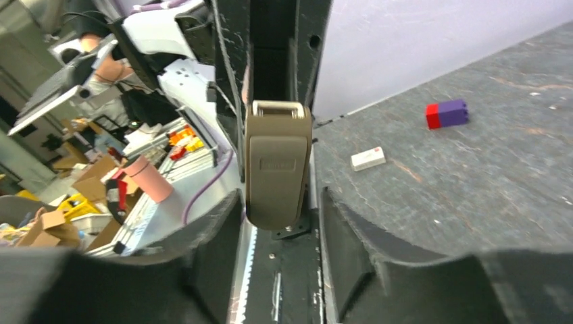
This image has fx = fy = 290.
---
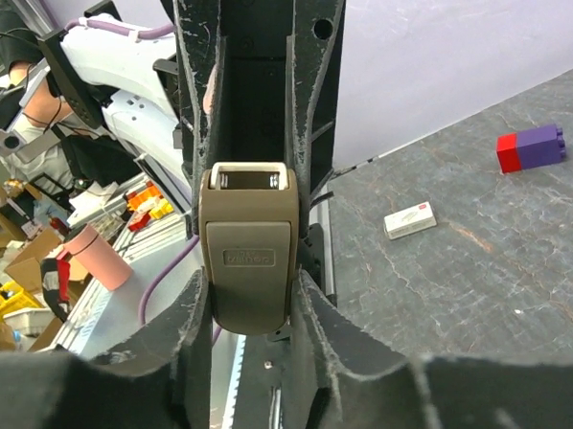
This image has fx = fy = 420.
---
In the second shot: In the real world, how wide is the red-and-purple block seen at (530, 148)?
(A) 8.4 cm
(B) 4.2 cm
(B) 4.2 cm
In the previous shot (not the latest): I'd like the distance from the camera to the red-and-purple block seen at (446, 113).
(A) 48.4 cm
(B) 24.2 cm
(A) 48.4 cm
